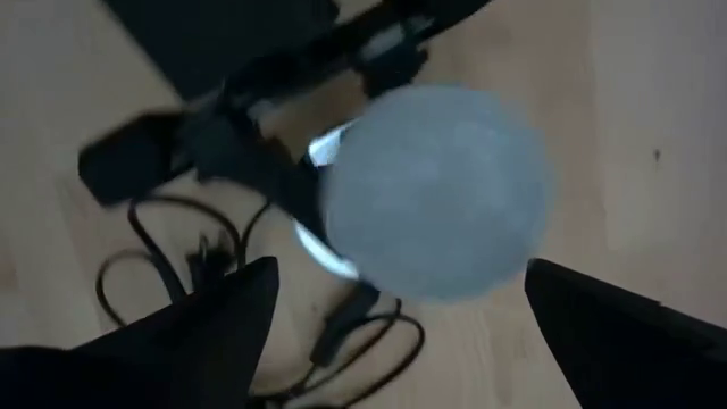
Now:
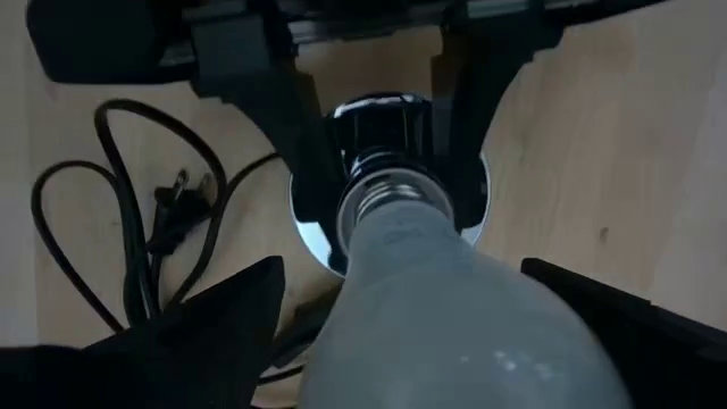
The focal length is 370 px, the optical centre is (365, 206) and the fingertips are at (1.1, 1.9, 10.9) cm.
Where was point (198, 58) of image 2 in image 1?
[193, 156]
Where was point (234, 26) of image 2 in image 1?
[211, 126]
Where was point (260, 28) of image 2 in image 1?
[228, 122]
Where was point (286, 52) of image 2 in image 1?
[252, 130]
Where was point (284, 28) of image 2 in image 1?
[244, 115]
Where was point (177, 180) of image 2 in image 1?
[200, 244]
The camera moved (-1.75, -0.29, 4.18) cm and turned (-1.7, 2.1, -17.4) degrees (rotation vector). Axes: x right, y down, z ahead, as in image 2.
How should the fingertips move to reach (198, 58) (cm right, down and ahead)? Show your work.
Match in image 1: (193, 156)
Lens distortion: small
Without the rotation = (193, 156) rotated by (1.7, -2.1, 17.4) degrees = (200, 91)
Disparity in y = 91 - 58 = 33 px
Pixels from centre = 91 - 206 = -115 px
Depth = (focal length * move down - pixels from centre * move ahead) / disparity = (370 * (-0.29) - (-115) * 4.18) / 33 = (-107.3 - (-480.7)) / 33 = 373.4 / 33 = 11.3 cm
Right of the camera = (x - centre x) * depth / focal length = (198 - 365) * 11.3 / 370 = -5.1 cm
Down from the camera = (y - centre y) * depth / focal length = (58 - 206) * 11.3 / 370 = -4.5 cm
From the fingertips = (right, down, depth) - fingertips = (-5.1, -4.5, 11.3) - (1.1, 1.9, 10.9) = (-6.2, -6.4, 0.4) cm
Between the fingers? no
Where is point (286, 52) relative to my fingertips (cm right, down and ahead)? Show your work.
Match in image 1: (252, 130)
Lens distortion: small
Without the rotation = (252, 130) rotated by (1.7, -2.1, 17.4) degrees = (267, 85)
Disparity in y = 85 - 52 = 33 px
Pixels from centre = 85 - 206 = -121 px
Depth = (focal length * move down - pixels from centre * move ahead) / disparity = (370 * (-0.29) - (-121) * 4.18) / 33 = (-107.3 - (-505.78)) / 33 = 398.48 / 33 = 12.1 cm
Right of the camera = (x - centre x) * depth / focal length = (286 - 365) * 12.1 / 370 = -2.6 cm
Down from the camera = (y - centre y) * depth / focal length = (52 - 206) * 12.1 / 370 = -5.0 cm
From the fingertips = (right, down, depth) - fingertips = (-2.6, -5.0, 12.1) - (1.1, 1.9, 10.9) = (-3.7, -6.9, 1.2) cm
Between the fingers? no
